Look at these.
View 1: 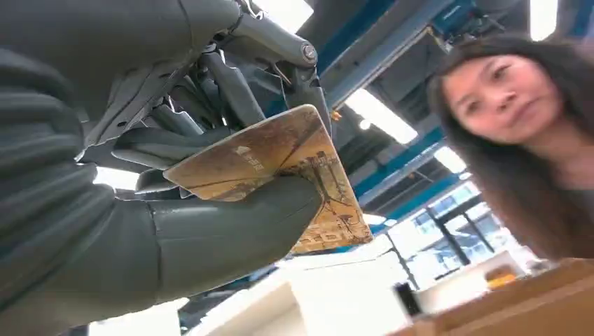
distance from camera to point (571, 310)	5.7 in
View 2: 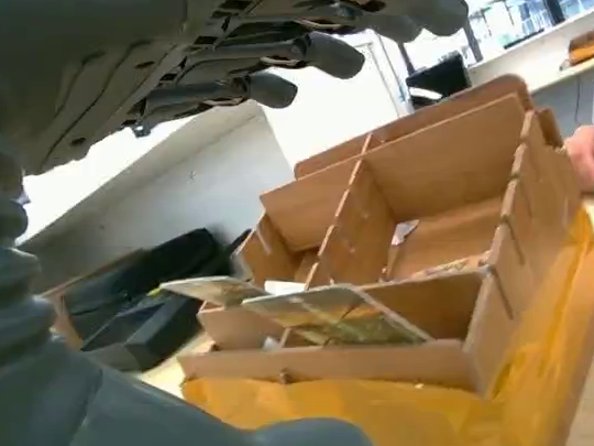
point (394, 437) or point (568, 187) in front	Point (394, 437)
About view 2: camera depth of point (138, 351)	22.3 in
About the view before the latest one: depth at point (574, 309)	5.7 in
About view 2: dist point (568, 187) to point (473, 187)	1.9 in
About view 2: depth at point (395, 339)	6.5 in
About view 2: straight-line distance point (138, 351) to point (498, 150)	18.6 in
